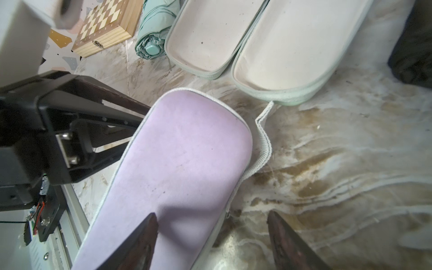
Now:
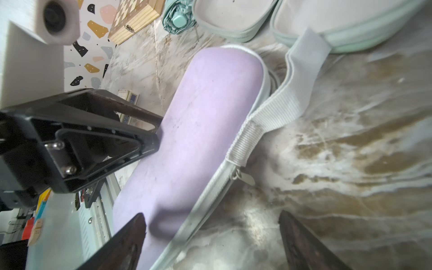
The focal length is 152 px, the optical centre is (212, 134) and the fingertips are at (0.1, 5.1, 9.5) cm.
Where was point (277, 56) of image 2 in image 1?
[237, 96]
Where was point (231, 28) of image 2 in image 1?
[200, 66]
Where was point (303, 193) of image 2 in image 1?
[258, 213]
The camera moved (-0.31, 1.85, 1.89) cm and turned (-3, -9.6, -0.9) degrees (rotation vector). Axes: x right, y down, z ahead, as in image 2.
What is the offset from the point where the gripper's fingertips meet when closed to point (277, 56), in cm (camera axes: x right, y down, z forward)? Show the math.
Same point in image 1: (237, 96)
Lens distortion: small
Corrected for the turn = (237, 96) rotated by (3, 9.6, 0.9) degrees = (265, 86)
Disparity in y = 86 − 56 = 30 px
Pixels from centre = 86 − 134 = -48 px
Depth = (focal length × move down − pixels from centre × move ahead) ÷ disparity = (152 × 1.85 − (-48) × 1.89) ÷ 30 = (281.2 − (-90.72)) ÷ 30 = 371.92 ÷ 30 = 12.4 cm
Right of the camera ≈ 5.3 cm
Down from the camera ≈ -6.0 cm
From the fingertips = (right, down, depth) − fingertips = (5.3, -6.0, 12.4) − (0.1, 5.1, 9.5) = (5.2, -11.1, 2.9) cm
Between the fingers? no
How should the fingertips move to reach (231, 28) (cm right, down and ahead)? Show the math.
Same point in image 1: (200, 66)
Lens distortion: small
Corrected for the turn = (200, 66) rotated by (3, 9.6, 0.9) degrees = (227, 56)
Disparity in y = 56 − 28 = 28 px
Pixels from centre = 56 − 134 = -78 px
Depth = (focal length × move down − pixels from centre × move ahead) ÷ disparity = (152 × 1.85 − (-78) × 1.89) ÷ 28 = (281.2 − (-147.42)) ÷ 28 = 428.62 ÷ 28 = 15.3 cm
Right of the camera ≈ 1.9 cm
Down from the camera ≈ -10.0 cm
From the fingertips = (right, down, depth) − fingertips = (1.9, -10.0, 15.3) − (0.1, 5.1, 9.5) = (1.8, -15.1, 5.8) cm
Between the fingers? no
